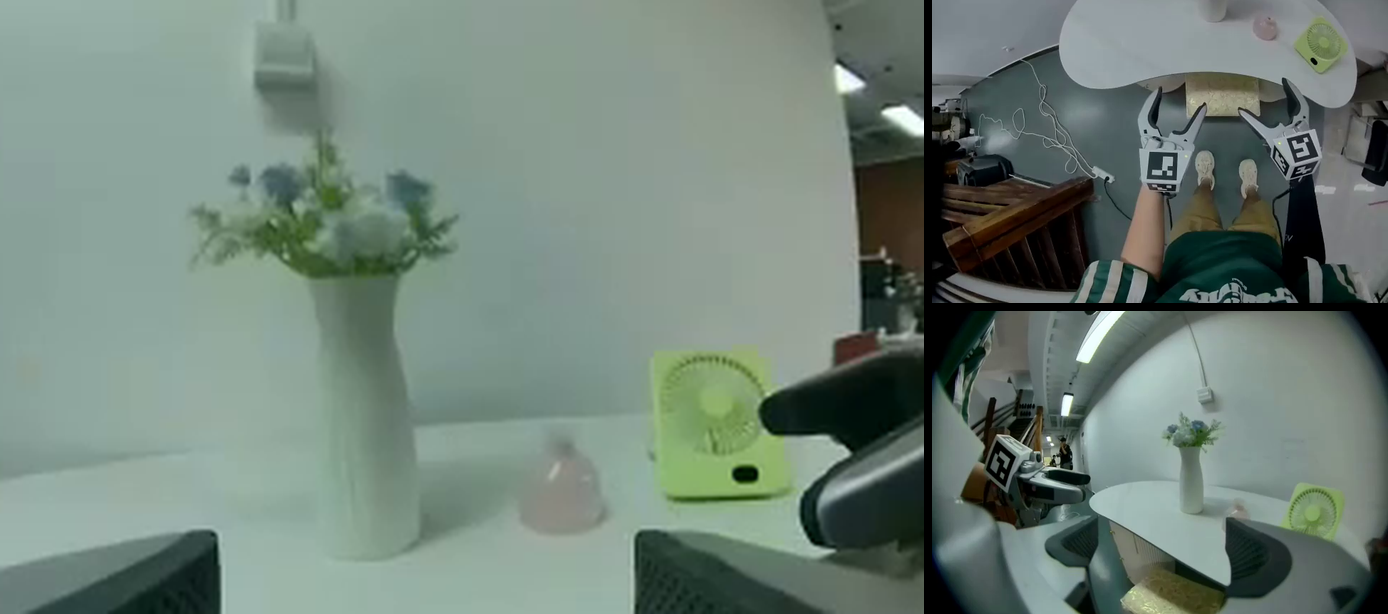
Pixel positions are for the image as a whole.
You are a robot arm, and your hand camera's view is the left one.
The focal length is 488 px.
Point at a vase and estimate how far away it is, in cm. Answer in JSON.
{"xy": [363, 419], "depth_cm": 37.2}
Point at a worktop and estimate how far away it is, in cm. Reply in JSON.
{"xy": [47, 512], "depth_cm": 42.6}
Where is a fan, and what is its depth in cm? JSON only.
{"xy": [710, 426], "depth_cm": 45.3}
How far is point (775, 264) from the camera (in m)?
1.24
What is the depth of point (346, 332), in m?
0.38
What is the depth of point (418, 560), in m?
0.37
